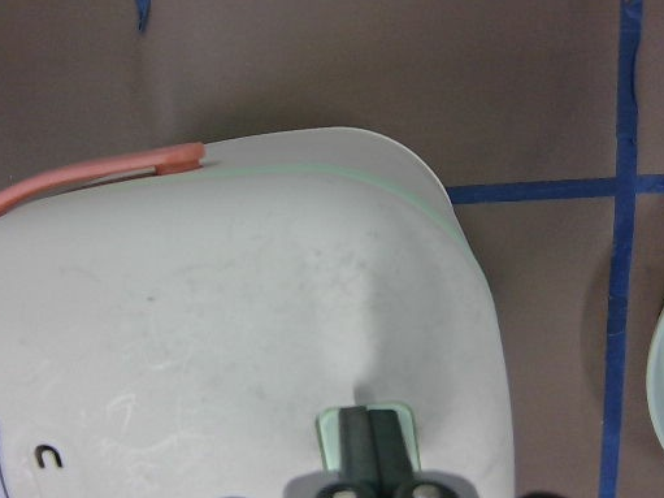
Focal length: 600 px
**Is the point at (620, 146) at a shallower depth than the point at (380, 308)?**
No

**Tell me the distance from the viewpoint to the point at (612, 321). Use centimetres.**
33.5 cm

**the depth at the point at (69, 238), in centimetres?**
16.3 cm

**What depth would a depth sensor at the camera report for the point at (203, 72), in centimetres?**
31.8 cm

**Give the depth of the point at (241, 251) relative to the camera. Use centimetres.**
15.4 cm

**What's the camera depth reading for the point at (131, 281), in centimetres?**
15.9 cm

